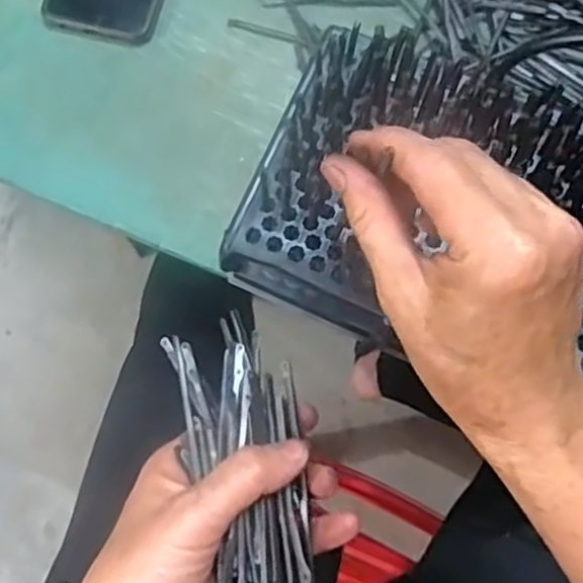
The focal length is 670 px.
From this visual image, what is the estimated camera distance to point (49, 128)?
0.432 meters

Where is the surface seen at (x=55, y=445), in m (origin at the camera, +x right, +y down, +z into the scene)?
(-0.341, 0.221, 0.979)

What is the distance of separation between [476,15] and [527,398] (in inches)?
12.21

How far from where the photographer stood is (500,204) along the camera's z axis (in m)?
0.216

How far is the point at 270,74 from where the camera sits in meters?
0.439

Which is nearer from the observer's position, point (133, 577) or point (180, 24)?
point (133, 577)

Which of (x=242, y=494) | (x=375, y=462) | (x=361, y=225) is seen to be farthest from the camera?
(x=375, y=462)

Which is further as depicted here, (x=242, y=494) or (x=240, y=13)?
(x=240, y=13)

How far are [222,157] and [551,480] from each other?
0.911ft

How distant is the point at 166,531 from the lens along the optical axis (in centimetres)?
26.9

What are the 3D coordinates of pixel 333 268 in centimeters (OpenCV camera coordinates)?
(2.0, -1.1, 32.7)

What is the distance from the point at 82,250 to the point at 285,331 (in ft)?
1.097

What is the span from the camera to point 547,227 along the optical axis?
0.214 m

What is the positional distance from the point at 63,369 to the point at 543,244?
2.887 ft

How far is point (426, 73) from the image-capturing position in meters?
0.438

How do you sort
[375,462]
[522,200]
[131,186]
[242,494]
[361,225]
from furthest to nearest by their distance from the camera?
1. [375,462]
2. [131,186]
3. [242,494]
4. [361,225]
5. [522,200]

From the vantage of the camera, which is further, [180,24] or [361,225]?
[180,24]

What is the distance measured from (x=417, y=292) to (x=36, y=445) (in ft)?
2.828

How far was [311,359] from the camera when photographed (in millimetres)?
994

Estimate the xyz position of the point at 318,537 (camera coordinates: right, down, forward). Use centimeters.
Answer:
(1.1, 10.7, 30.2)

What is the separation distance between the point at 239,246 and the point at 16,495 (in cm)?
79.1

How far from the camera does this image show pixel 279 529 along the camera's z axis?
0.294 m

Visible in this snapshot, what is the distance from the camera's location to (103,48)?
0.441 m
